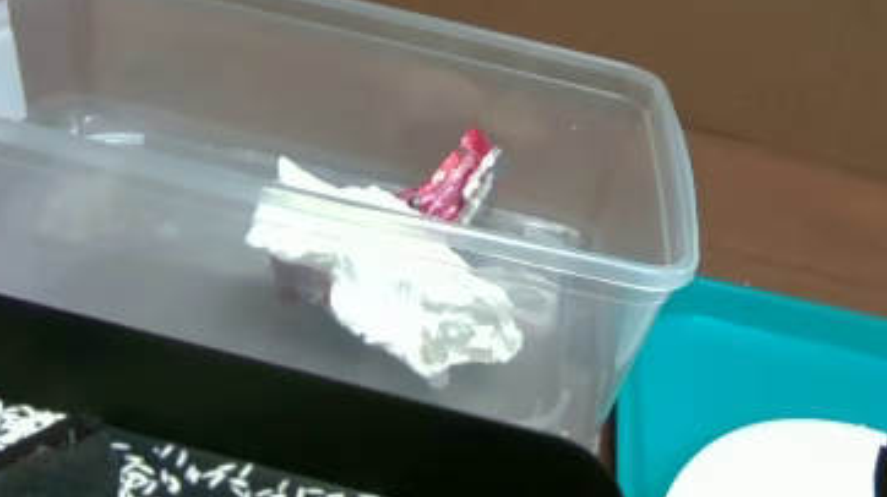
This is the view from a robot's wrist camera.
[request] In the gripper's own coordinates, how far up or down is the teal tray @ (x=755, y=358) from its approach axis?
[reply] You'd move 17.9 cm down.
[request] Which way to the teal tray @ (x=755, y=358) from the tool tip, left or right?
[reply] That's right.
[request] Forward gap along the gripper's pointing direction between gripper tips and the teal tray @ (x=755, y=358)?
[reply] 24.3 cm forward.
